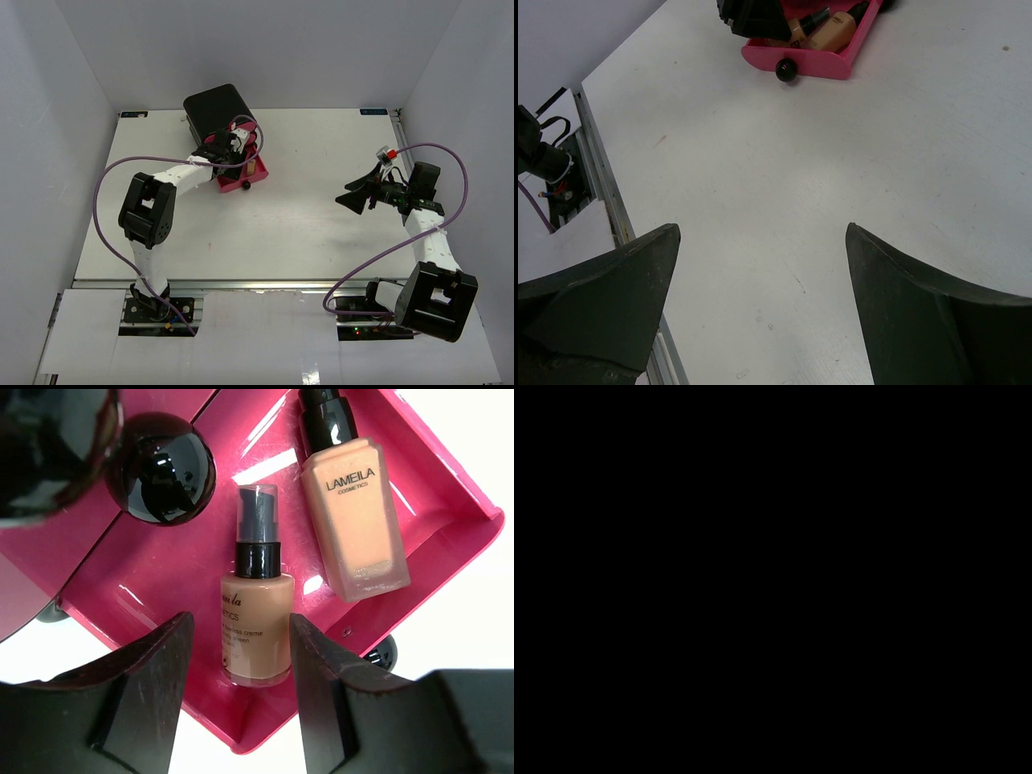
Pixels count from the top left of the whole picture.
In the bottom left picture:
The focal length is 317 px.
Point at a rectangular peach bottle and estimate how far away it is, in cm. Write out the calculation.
Location: (355, 517)
Endpoints: (307, 500), (388, 479)
Size in pixels = √((388 - 307)² + (500 - 479)²) = 84 px
Real size ≈ 3.6 cm
Depth = focal length × real size / size in pixels = 317 × 3.6 / 84 = 13.6 cm
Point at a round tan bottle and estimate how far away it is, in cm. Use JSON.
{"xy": [255, 621], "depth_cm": 14.6}
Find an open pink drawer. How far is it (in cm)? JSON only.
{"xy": [152, 589], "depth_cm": 18.0}
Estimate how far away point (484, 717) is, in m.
0.031
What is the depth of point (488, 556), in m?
0.176
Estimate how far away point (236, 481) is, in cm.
16.6
